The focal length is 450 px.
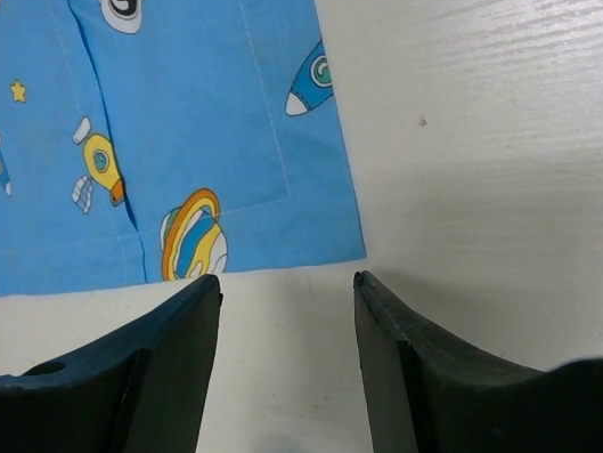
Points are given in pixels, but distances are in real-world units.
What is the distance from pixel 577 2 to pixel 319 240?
4.38 inches

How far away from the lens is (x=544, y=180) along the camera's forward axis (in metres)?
0.136

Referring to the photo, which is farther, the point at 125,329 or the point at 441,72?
the point at 441,72

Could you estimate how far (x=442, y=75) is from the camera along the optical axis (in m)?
0.143

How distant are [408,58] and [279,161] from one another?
0.062m

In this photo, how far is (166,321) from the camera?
101 mm

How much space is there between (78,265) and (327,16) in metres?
0.200

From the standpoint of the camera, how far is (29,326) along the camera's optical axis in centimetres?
31.1

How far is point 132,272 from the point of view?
0.784ft

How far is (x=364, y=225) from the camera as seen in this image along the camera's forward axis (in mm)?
168

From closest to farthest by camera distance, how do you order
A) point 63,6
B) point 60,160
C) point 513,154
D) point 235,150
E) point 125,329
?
point 125,329, point 513,154, point 235,150, point 63,6, point 60,160

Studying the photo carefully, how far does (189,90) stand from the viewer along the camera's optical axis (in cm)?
19.3

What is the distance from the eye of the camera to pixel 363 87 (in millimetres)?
157

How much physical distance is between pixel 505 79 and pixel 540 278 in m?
0.063

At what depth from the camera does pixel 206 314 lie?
12.6 centimetres

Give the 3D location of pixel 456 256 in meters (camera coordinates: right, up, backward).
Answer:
(0.053, -0.010, -0.154)

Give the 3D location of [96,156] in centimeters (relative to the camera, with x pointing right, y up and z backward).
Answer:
(-10.6, 3.6, -23.3)

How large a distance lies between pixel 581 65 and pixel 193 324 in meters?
0.127

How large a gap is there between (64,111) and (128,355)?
20.1 centimetres

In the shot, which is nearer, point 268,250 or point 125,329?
point 125,329

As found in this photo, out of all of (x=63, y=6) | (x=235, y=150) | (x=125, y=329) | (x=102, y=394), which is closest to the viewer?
(x=102, y=394)

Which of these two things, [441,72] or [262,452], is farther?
[262,452]

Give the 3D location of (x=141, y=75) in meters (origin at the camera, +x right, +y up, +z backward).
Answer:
(-0.073, 0.069, -0.205)
